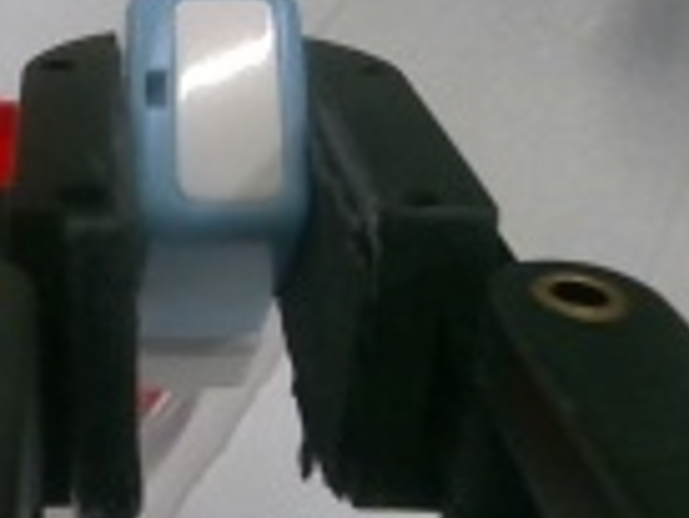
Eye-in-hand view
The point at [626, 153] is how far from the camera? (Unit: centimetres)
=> 28 cm
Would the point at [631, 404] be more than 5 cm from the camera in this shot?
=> Yes
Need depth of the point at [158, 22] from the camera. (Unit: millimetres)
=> 102 mm
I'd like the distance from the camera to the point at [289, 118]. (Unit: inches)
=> 4 in
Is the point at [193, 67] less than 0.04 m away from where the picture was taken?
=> No
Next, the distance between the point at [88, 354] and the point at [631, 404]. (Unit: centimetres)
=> 4 cm
